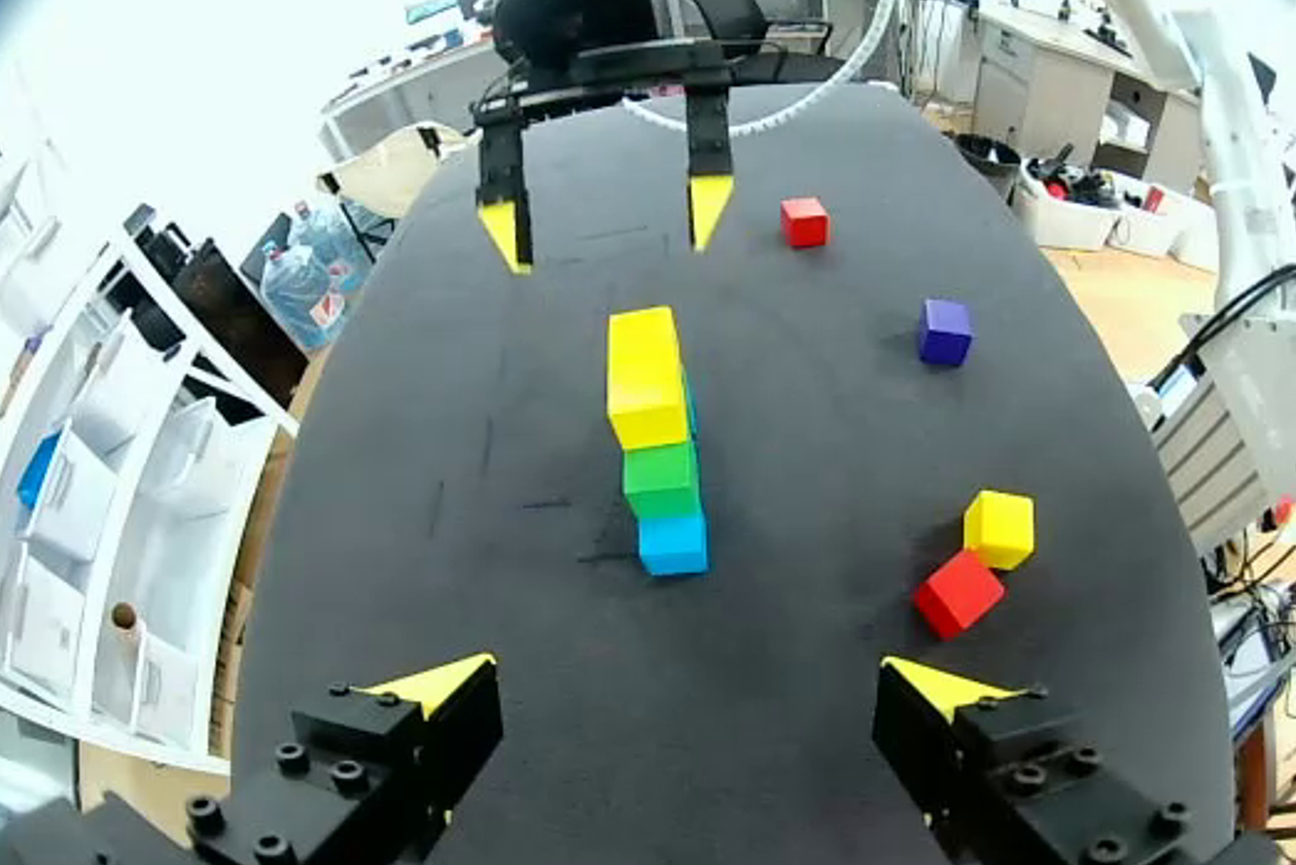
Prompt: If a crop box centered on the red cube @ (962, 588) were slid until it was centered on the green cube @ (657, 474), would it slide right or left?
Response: left

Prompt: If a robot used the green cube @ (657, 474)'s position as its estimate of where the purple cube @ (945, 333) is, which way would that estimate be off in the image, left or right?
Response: left

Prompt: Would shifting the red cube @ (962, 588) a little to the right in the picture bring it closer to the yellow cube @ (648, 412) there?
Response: no

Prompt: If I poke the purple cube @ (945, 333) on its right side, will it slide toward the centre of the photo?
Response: yes

